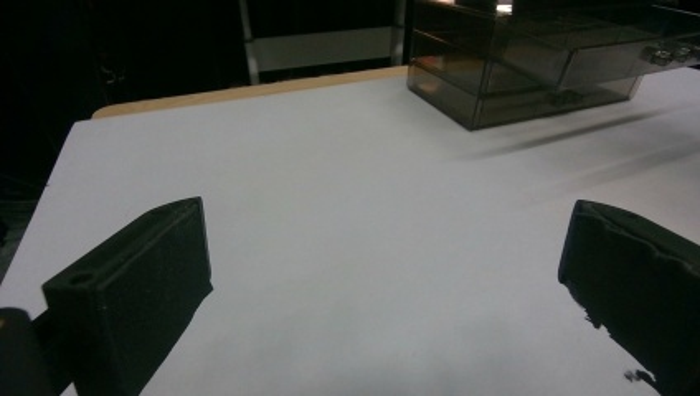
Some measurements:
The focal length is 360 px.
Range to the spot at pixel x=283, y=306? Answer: 197 millimetres
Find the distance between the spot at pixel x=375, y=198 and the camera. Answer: 273 millimetres
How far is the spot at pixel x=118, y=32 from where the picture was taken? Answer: 1548 millimetres
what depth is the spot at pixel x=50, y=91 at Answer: 1264 millimetres
